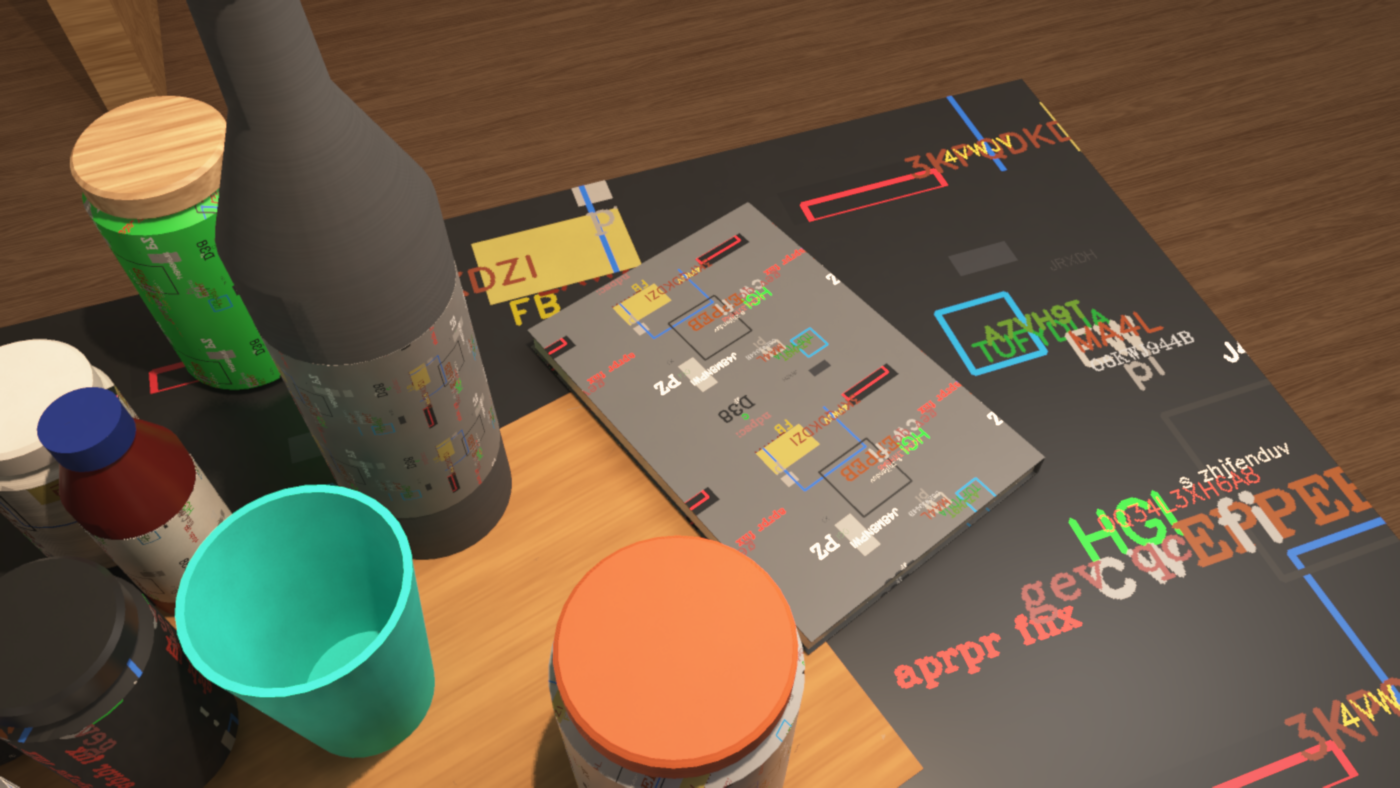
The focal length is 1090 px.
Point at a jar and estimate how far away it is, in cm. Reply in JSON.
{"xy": [677, 670], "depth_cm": 35.8}
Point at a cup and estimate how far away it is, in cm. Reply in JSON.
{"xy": [312, 617], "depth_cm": 46.1}
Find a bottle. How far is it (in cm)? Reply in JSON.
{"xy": [130, 488], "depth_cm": 42.0}
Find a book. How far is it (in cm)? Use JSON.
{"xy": [785, 416], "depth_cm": 53.8}
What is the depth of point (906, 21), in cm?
190.2
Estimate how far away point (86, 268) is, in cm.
156.8
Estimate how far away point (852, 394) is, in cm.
54.6
